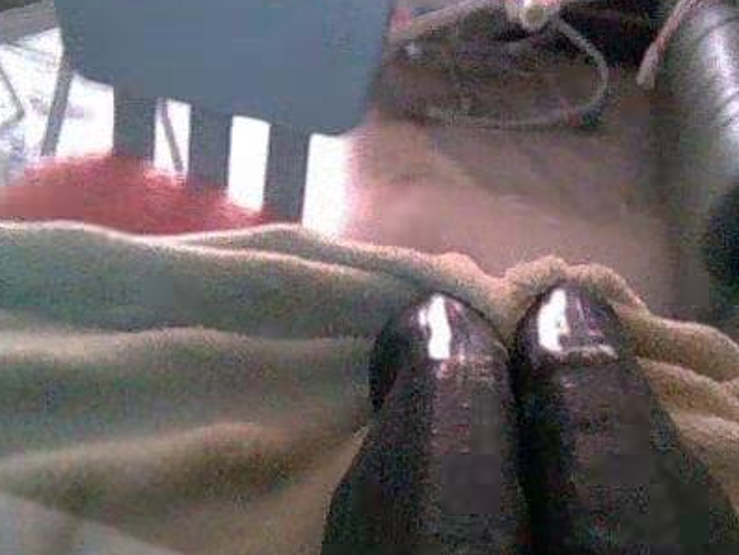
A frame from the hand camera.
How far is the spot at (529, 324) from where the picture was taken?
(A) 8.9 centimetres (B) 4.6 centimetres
(A) 8.9 centimetres
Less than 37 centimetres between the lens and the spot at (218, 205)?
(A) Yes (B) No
(B) No
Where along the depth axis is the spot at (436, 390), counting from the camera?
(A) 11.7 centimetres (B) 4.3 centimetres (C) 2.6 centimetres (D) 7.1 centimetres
(D) 7.1 centimetres
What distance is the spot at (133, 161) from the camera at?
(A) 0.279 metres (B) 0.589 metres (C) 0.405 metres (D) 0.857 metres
(D) 0.857 metres
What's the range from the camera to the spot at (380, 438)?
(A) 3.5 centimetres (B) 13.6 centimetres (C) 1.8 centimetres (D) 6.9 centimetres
(D) 6.9 centimetres
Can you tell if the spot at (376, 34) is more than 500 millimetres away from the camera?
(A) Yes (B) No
(A) Yes
